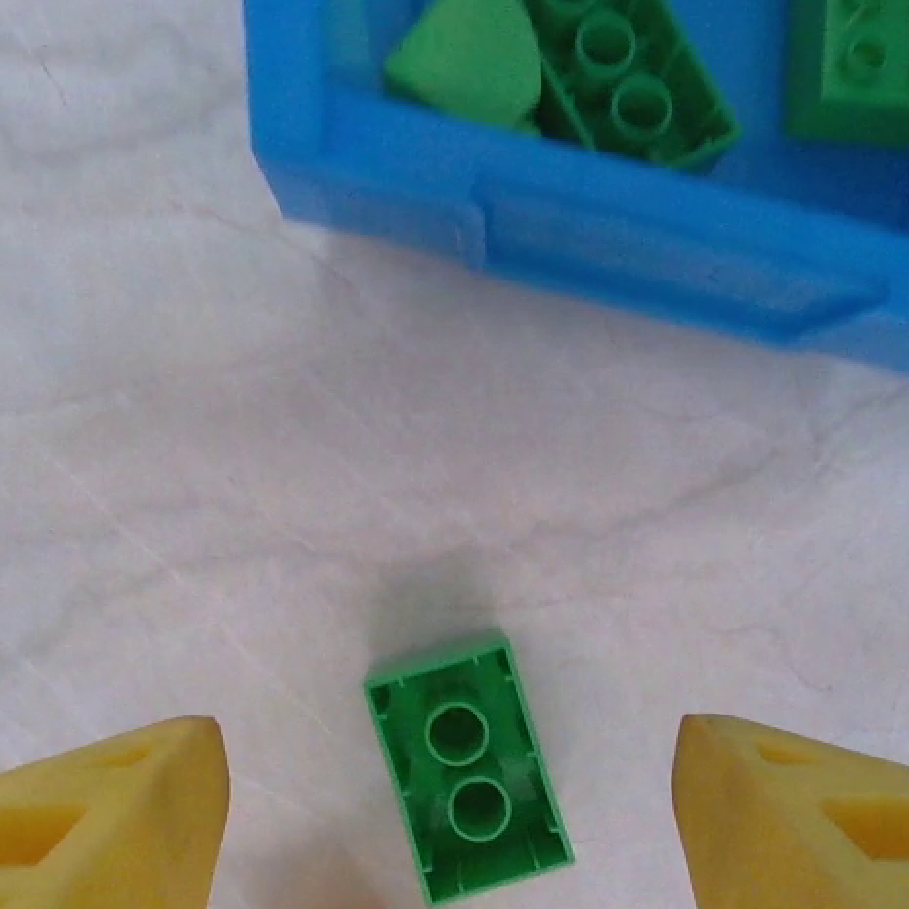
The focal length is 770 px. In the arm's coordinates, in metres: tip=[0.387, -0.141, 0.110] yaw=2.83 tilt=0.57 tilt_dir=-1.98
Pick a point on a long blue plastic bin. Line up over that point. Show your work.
Long blue plastic bin: pixel (669, 260)
Where the gripper would land: (427, 671)
Offset right in the image ~ 0.044 m
Offset up in the image ~ 0.077 m
Image right, in the arm's axes = (cos(yaw), sin(yaw)) = (cos(2.83), sin(2.83)) = (-0.952, 0.307)
Image up, in the arm's axes = (-sin(yaw), cos(yaw)) = (-0.307, -0.952)
Move = offset right * image right + offset up * image up = 0.044 * (-0.952, 0.307) + 0.077 * (-0.307, -0.952) = (-0.066, -0.060) m
New position = tip + move = (0.387, -0.141) + (-0.066, -0.060) = (0.321, -0.201) m
Length of the move = sqrt((-0.066)**2 + (-0.060)**2) = 0.089 m
Lined up to begin with (within 0.02 m)? 0.089 >= 0.02, so no
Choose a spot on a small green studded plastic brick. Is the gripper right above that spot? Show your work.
Small green studded plastic brick: pixel (468, 769)
Where the gripper would land: (427, 671)
Offset right in the image ~ 0.009 m
Offset up in the image ~ -0.020 m
Image right, in the arm's axes = (cos(yaw), sin(yaw)) = (cos(2.83), sin(2.83)) = (-0.952, 0.307)
Image up, in the arm's axes = (-sin(yaw), cos(yaw)) = (-0.307, -0.952)
Move = offset right * image right + offset up * image up = 0.009 * (-0.952, 0.307) + (-0.020) * (-0.307, -0.952) = (-0.002, 0.022) m
New position = tip + move = (0.387, -0.141) + (-0.002, 0.022) = (0.385, -0.119) m
Length of the move = sqrt((-0.002)**2 + 0.022**2) = 0.022 m
Lined up (within 0.02 m)? 0.022 >= 0.02, so no
